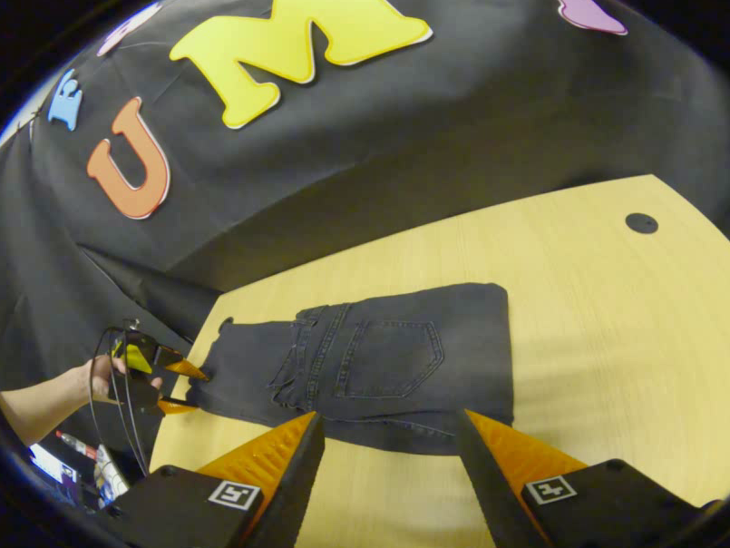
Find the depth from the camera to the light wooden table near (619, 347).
0.199 metres from the camera.
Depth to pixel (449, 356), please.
0.252 metres or so.
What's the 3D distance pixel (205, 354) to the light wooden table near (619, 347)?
Around 0.771 metres, point to point.
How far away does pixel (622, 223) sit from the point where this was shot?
0.303 metres from the camera.
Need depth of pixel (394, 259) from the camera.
Looks like 0.507 metres.
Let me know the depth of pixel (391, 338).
Roughly 0.296 metres from the viewpoint.
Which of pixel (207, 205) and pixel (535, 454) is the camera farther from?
It's pixel (207, 205).
